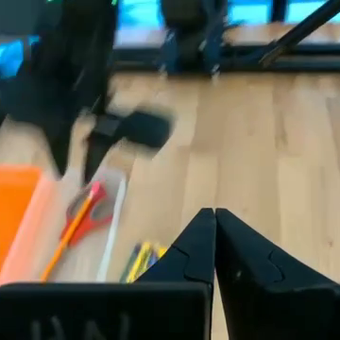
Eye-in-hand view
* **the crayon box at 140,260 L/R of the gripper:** left
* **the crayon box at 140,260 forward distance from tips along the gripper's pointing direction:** 23 centimeters
